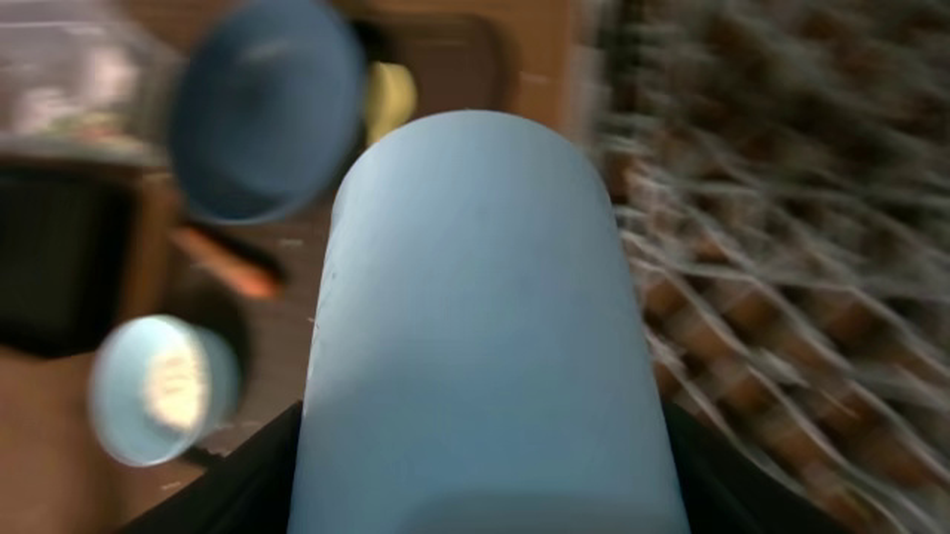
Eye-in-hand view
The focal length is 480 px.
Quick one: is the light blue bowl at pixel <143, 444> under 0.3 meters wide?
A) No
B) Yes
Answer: B)
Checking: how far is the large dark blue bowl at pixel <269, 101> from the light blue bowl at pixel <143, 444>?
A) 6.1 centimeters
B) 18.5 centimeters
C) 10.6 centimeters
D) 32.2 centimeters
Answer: D)
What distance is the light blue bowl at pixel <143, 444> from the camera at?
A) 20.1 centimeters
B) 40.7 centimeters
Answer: B)
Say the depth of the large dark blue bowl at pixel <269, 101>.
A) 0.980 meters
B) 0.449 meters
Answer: B)
